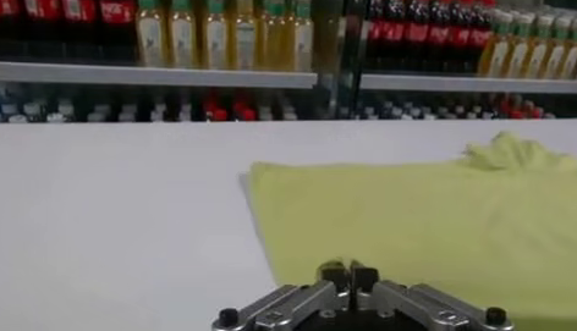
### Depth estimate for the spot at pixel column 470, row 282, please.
304 mm

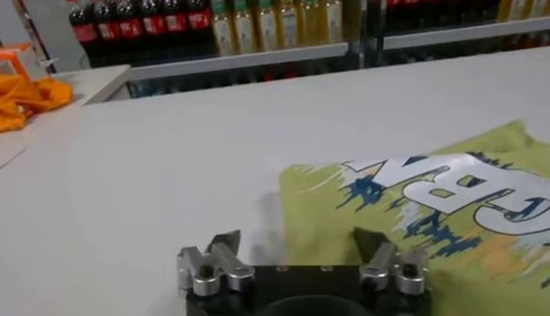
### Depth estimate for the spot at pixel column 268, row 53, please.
1019 mm

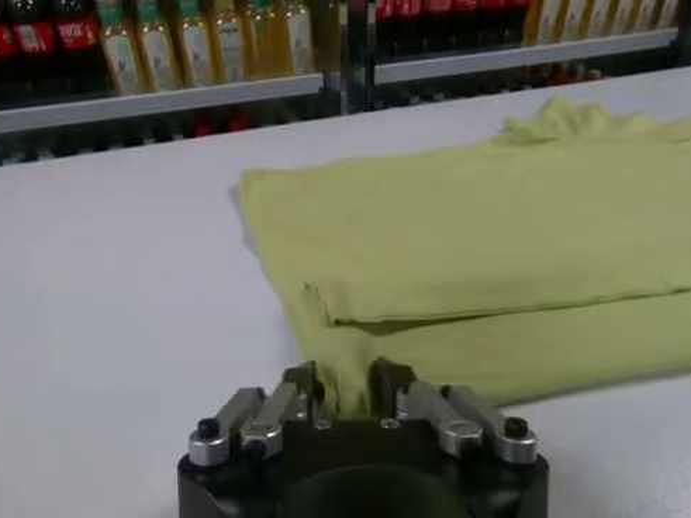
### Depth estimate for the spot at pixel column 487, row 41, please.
1145 mm

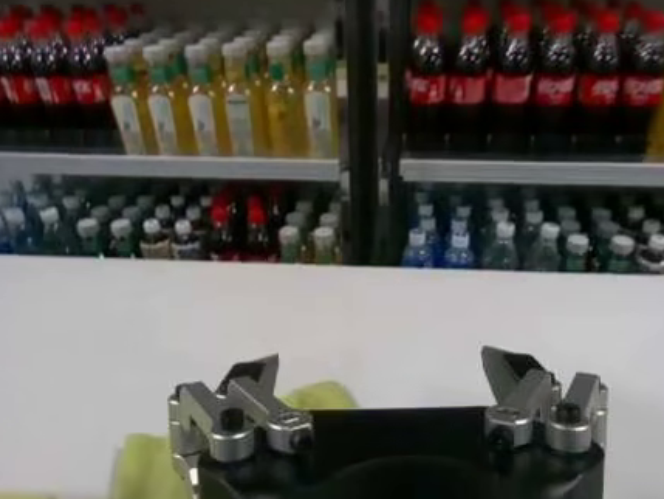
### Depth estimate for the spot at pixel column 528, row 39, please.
817 mm

